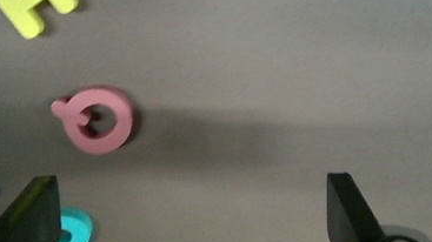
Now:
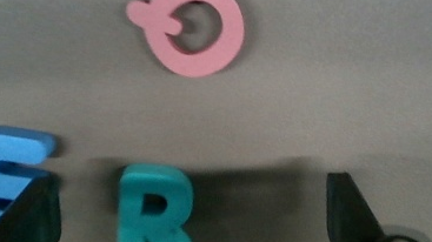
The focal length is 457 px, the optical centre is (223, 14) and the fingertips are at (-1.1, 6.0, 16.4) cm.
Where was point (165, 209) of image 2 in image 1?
[70, 240]
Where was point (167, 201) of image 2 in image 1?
[72, 234]
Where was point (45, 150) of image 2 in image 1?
out of view
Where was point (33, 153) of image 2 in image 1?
out of view
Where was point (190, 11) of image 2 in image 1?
[97, 107]
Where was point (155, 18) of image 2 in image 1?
[71, 113]
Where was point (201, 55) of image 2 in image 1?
[102, 139]
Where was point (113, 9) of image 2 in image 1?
[41, 105]
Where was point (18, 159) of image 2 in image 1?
out of view
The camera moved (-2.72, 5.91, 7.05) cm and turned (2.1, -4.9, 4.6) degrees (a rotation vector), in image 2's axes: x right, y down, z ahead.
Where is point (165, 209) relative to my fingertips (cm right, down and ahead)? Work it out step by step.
Match in image 1: (70, 240)
Lens distortion: small
With the camera's turn undone = (70, 240) rotated by (-2.1, 4.9, -4.6) degrees = (129, 266)
Shift in y = 266 − 209 = 57 px
Pixels from centre = 266 − 14 = 252 px
Depth = (focal length × move down − pixels from centre × move ahead) ÷ shift = (457 × 5.91 − 252 × 7.05) ÷ 57 = (2700.87 − 1776.6) ÷ 57 = 924.27 ÷ 57 = 16.2 cm
Right of the camera = (x − centre x) × depth ÷ focal length = (165 − 223) × 16.2 ÷ 457 = -2.1 cm
Down from the camera = (y − centre y) × depth ÷ focal length = (209 − 14) × 16.2 ÷ 457 = 6.9 cm
From the fingertips = (right, down, depth) − fingertips = (-2.1, 6.9, 16.2) − (-1.1, 6.0, 16.4) = (-1.0, 0.9, -0.2) cm
Between the fingers? yes
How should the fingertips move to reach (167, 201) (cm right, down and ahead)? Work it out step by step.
Match in image 1: (72, 234)
Lens distortion: small
With the camera's turn undone = (72, 234) rotated by (-2.1, 4.9, -4.6) degrees = (130, 260)
Shift in y = 260 − 201 = 59 px
Pixels from centre = 260 − 14 = 246 px
Depth = (focal length × move down − pixels from centre × move ahead) ÷ shift = (457 × 5.91 − 246 × 7.05) ÷ 59 = (2700.87 − 1734.3) ÷ 59 = 966.57 ÷ 59 = 16.4 cm
Right of the camera = (x − centre x) × depth ÷ focal length = (167 − 223) × 16.4 ÷ 457 = -2.0 cm
Down from the camera = (y − centre y) × depth ÷ focal length = (201 − 14) × 16.4 ÷ 457 = 6.7 cm
From the fingertips = (right, down, depth) − fingertips = (-2.0, 6.7, 16.4) − (-1.1, 6.0, 16.4) = (-0.9, 0.7, 0.0) cm
Between the fingers? yes
